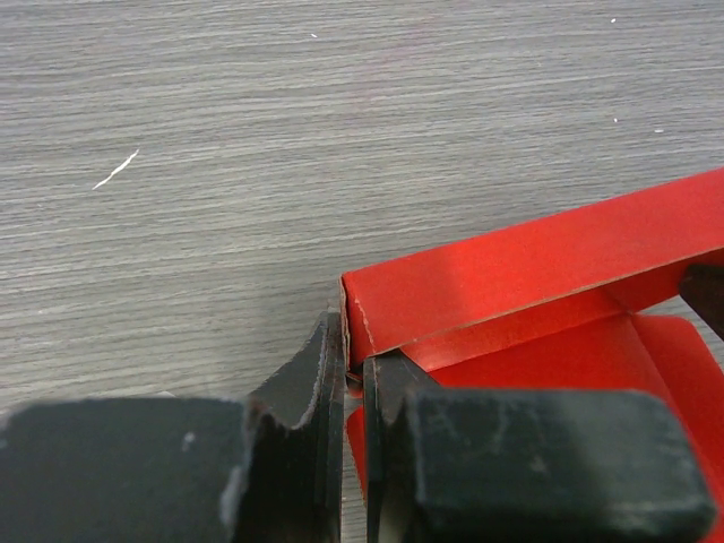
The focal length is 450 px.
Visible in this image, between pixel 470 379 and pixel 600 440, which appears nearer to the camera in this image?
pixel 600 440

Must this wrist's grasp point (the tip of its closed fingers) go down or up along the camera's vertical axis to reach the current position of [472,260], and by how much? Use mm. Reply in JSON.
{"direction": "up", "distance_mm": 22}

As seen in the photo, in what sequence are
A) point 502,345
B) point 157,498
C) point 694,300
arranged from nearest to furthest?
point 157,498, point 694,300, point 502,345

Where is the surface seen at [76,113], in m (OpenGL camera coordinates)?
(-0.131, 0.073, -0.201)

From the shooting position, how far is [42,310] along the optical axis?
18.2cm

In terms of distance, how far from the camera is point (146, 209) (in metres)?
0.193

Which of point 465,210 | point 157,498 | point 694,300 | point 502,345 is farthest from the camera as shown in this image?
point 465,210

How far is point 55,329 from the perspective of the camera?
0.591 feet

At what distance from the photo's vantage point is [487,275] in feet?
0.360

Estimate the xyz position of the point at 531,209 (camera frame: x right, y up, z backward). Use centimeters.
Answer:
(7.7, 2.9, -20.2)

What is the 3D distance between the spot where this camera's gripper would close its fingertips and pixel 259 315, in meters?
0.054

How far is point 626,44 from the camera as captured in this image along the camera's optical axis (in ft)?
0.736

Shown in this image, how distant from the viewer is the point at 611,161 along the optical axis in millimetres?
209

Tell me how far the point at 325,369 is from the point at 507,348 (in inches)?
4.09

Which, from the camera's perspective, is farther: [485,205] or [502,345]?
[485,205]

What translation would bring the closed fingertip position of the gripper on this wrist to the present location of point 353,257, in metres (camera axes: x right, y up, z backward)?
(-0.001, 0.025, -0.044)

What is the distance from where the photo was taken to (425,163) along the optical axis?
8.05 inches

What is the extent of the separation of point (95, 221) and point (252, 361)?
9.2 centimetres

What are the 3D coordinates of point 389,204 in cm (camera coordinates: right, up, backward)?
(1.2, 3.1, -19.9)

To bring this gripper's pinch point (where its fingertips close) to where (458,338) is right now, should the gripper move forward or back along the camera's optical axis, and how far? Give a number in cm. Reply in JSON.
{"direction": "forward", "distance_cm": 2.3}

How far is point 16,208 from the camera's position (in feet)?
0.625

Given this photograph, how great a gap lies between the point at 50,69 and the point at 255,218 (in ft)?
0.402

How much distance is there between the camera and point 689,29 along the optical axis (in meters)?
0.228

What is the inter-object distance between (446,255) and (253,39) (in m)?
0.167

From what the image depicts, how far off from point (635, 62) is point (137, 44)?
0.246 metres

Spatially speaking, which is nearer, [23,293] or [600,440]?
[600,440]

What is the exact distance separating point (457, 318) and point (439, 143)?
0.410 ft
